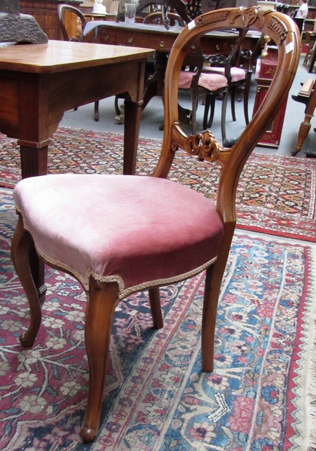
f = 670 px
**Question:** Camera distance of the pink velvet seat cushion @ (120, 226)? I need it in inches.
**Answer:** 55.1

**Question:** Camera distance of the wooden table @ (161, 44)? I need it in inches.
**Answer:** 148.9

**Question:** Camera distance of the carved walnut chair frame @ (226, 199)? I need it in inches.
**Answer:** 62.5

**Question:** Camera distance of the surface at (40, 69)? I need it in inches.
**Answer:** 61.0

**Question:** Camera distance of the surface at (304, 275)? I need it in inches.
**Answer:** 88.9

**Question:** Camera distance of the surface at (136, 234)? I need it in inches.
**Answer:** 54.8

